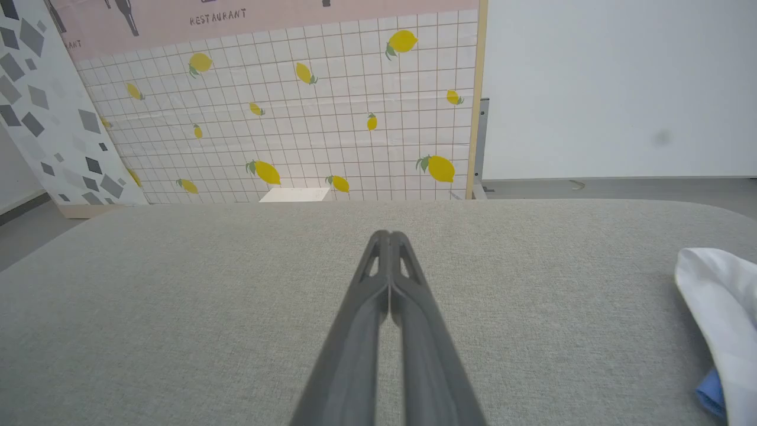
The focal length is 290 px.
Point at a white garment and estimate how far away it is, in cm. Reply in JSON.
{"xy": [708, 286], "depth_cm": 21.5}
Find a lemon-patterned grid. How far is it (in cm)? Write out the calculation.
Location: (329, 102)
Endpoints: (276, 30), (290, 186)
Apparent size = sqrt((290 - 276)^2 + (186 - 30)^2) = 157 px
Actual size ≈ 47.4 cm
Depth = focal length * actual size / apparent size = 290 * 47.4 / 157 = 87.6 cm
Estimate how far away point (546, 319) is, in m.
0.23
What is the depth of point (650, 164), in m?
0.97
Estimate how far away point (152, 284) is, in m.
0.31
